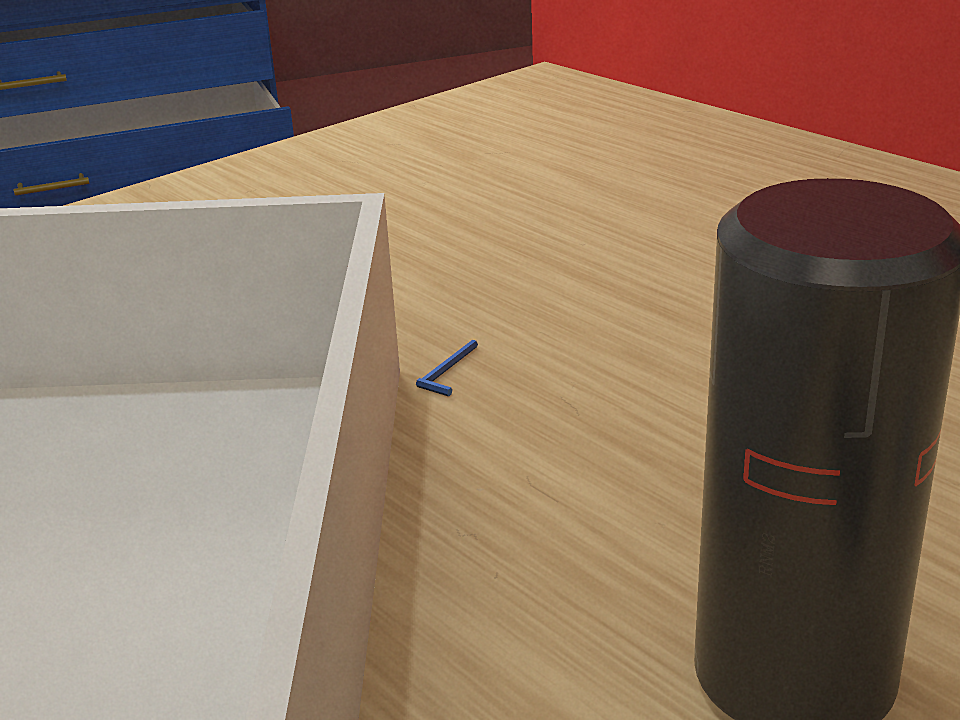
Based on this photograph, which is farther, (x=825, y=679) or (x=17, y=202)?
(x=17, y=202)

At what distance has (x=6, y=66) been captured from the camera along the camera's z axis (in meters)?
2.023

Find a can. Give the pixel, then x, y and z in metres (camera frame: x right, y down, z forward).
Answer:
[821, 443], at (0.073, 0.018, 0.266)

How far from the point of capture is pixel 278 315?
468 mm

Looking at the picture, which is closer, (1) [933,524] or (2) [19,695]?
(2) [19,695]

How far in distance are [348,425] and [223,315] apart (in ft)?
0.511

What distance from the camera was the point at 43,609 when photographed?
36.7cm

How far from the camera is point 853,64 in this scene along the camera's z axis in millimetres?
670

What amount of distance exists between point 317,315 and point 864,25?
1.191 feet

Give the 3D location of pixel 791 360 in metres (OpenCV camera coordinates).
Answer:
(0.065, 0.000, 0.259)

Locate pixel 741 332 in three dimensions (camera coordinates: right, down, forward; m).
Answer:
(0.056, -0.006, 0.267)

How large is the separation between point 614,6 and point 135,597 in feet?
1.789

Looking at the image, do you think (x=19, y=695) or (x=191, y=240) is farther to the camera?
(x=191, y=240)

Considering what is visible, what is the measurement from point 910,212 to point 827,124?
0.452 m

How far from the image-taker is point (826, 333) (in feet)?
0.831

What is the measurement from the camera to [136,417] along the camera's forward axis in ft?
1.511

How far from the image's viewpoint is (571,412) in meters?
0.456

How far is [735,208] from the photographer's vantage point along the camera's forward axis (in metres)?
0.276
